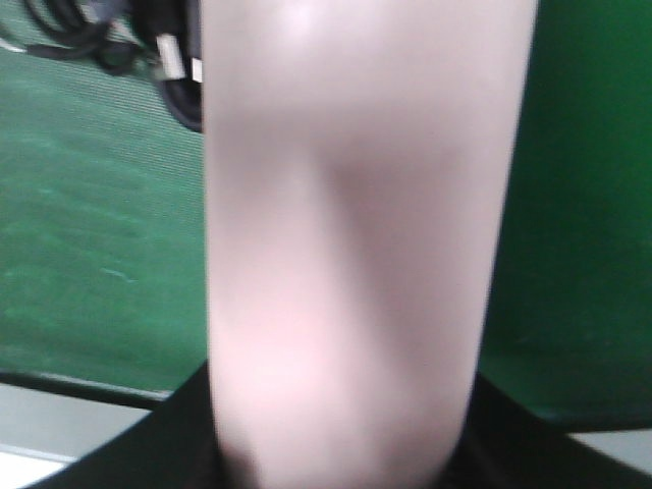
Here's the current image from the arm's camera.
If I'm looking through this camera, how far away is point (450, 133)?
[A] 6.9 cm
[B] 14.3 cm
[A] 6.9 cm
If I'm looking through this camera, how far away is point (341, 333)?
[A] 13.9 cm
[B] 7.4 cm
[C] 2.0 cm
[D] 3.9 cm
[B] 7.4 cm
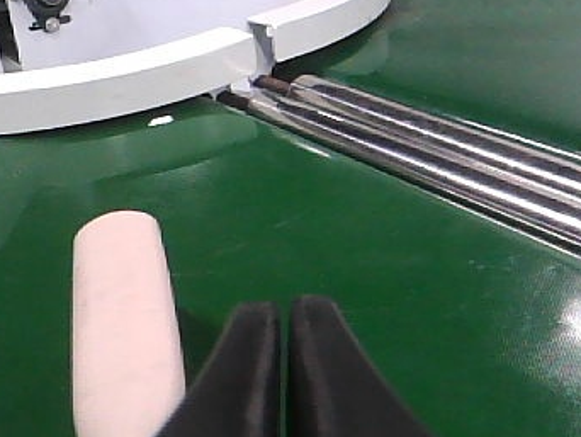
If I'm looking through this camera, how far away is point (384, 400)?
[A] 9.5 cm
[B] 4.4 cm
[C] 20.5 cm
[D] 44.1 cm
[A] 9.5 cm
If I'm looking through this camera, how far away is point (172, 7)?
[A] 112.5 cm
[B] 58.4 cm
[A] 112.5 cm
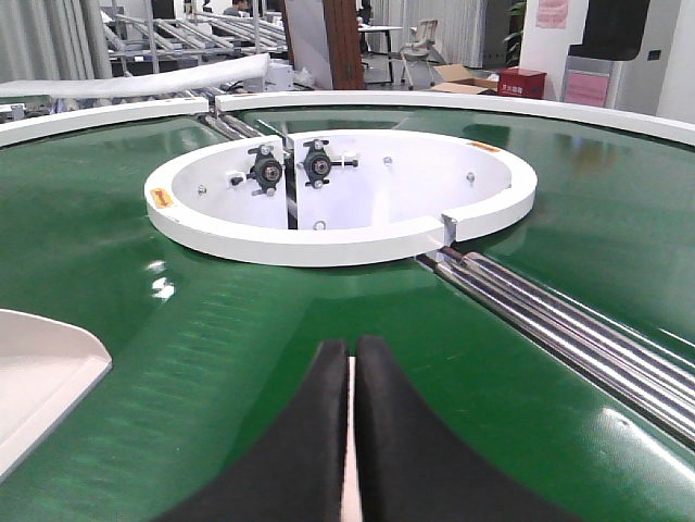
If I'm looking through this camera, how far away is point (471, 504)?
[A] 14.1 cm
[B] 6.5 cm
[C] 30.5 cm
[B] 6.5 cm
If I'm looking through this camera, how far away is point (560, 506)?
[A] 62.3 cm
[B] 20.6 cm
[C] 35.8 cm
[C] 35.8 cm
